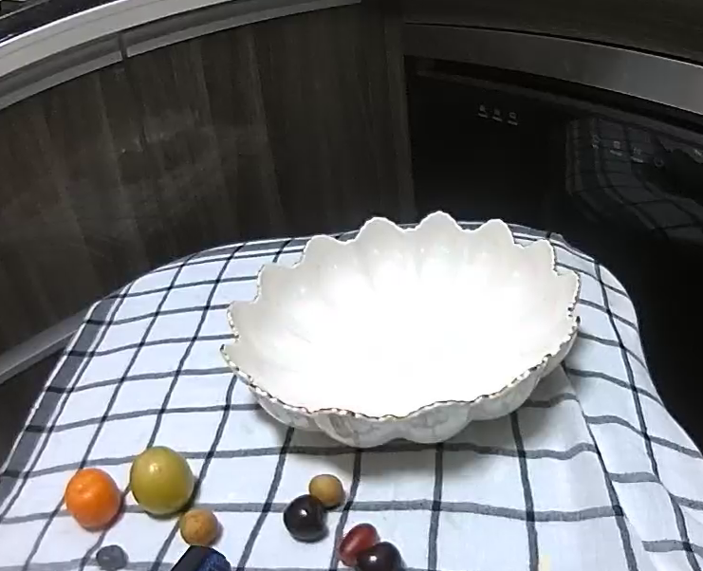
How much farther away does the white scalloped bowl near [403, 332] sit than the spot at [308, 554]? A rough figure will do.
Answer: 18 cm
Compute the depth of the spot at [309, 10] in camera coordinates. A rough figure will do.
Answer: 80 cm
Is the spot at [663, 492] at less than 40 cm from the camera?
Answer: Yes
Which lies at a shorter distance from the camera: the spot at [675, 493] or the spot at [280, 310]?
Answer: The spot at [675, 493]
